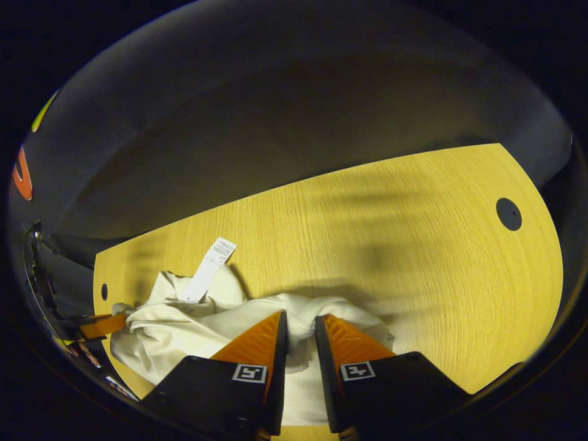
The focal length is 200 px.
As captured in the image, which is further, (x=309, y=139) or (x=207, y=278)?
(x=207, y=278)

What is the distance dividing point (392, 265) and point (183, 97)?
11.75 inches

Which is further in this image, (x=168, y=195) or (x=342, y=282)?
(x=168, y=195)

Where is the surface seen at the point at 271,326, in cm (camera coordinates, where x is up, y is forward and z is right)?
(-7.8, 11.1, -1.5)

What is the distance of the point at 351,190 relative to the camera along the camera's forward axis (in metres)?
0.278

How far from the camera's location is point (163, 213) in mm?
294

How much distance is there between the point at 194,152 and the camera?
19.4 cm

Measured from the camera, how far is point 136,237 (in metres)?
0.386

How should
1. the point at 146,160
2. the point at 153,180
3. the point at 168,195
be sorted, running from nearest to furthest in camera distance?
the point at 146,160
the point at 153,180
the point at 168,195

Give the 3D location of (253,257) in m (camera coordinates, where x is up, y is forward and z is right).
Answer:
(-0.059, 0.267, -0.056)

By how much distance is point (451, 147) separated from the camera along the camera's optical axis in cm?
22.9

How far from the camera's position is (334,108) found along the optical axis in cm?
16.5

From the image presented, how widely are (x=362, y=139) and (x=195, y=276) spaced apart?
1.041ft

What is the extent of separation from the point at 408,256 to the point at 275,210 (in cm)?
20.2

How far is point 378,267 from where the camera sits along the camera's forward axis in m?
0.211

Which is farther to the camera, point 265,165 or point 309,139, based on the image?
point 265,165

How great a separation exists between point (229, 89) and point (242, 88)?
1.2cm

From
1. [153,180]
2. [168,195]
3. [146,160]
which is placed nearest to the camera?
[146,160]

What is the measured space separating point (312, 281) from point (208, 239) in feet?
0.624

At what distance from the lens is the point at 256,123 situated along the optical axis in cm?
17.5

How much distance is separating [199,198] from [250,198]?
86 mm

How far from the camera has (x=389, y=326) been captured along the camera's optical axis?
0.170 metres

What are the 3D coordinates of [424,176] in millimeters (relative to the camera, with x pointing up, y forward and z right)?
(79, 252, 204)
